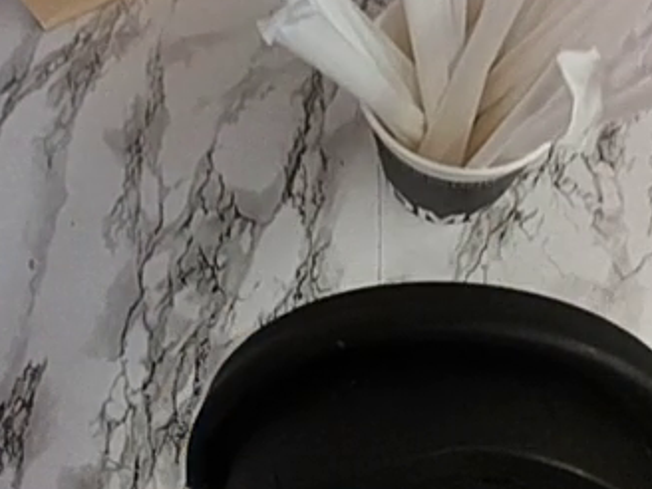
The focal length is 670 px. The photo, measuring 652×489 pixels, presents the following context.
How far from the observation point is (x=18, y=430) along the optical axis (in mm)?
338

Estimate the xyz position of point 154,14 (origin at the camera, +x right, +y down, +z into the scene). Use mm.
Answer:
(-113, -142, 402)

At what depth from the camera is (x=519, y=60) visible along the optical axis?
24.4cm

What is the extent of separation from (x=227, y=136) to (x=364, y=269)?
10.9cm

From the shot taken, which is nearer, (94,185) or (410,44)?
(410,44)

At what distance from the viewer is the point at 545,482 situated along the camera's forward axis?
78 millimetres

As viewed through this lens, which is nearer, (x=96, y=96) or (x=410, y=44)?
(x=410, y=44)

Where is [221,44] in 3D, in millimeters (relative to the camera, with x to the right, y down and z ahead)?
(-65, -119, 392)

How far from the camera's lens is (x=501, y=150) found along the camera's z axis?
0.232 metres

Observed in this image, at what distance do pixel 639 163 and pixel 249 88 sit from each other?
0.230m

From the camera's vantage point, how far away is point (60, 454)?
33.3 centimetres

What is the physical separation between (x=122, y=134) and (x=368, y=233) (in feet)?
0.514

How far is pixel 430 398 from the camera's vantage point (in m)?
0.083

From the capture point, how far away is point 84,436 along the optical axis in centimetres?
33.5

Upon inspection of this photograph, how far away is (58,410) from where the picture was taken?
1.114ft

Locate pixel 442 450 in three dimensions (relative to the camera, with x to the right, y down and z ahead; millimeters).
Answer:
(13, 25, 78)

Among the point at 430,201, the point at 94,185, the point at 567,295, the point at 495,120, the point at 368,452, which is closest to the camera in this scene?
the point at 368,452

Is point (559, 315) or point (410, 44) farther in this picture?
point (410, 44)

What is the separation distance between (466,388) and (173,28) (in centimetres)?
36.7

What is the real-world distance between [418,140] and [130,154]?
0.611 ft

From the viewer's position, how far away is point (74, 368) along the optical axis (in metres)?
0.345

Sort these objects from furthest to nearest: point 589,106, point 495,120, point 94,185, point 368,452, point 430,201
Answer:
point 94,185, point 430,201, point 495,120, point 589,106, point 368,452

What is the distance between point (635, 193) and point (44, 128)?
0.351m
